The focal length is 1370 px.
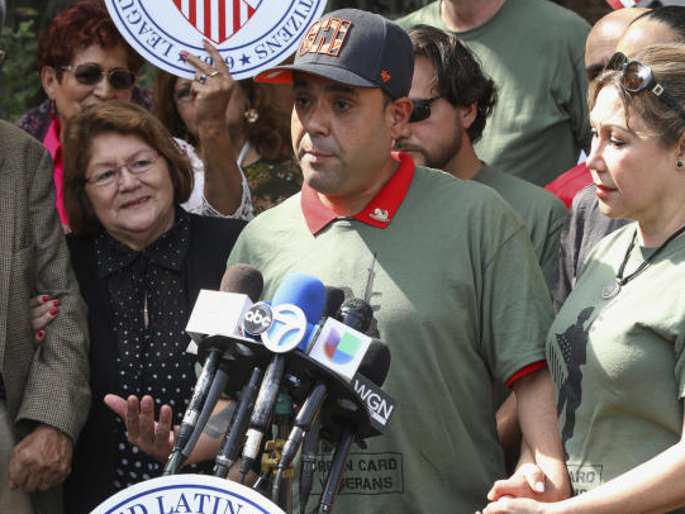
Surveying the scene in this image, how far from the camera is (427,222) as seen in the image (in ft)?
10.4

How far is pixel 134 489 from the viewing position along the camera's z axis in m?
2.37

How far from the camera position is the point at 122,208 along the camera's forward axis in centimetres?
407

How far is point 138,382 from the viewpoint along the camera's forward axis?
3995 millimetres

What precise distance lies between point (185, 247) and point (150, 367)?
38 cm

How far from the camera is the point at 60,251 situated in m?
4.08

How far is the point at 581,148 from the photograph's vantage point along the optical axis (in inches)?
196

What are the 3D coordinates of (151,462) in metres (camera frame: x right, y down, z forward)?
(-0.54, 0.59, 3.95)

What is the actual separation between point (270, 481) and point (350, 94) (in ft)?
3.03

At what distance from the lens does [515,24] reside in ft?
16.3

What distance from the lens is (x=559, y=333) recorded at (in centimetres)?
301

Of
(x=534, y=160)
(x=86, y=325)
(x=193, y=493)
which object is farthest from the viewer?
(x=534, y=160)

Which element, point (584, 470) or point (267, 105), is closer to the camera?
point (584, 470)

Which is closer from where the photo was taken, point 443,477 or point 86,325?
point 443,477

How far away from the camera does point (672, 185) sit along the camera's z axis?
288 cm

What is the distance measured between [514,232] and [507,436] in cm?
53

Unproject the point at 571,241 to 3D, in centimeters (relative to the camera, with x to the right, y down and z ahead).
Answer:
(59, -4, 353)

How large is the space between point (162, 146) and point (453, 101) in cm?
88

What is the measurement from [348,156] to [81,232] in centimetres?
134

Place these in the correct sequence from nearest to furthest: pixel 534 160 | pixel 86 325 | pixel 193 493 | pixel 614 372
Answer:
pixel 193 493, pixel 614 372, pixel 86 325, pixel 534 160

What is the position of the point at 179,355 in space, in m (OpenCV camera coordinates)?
(-0.47, 0.28, 3.98)

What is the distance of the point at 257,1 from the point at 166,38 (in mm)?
304

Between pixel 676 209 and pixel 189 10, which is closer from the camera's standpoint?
pixel 676 209
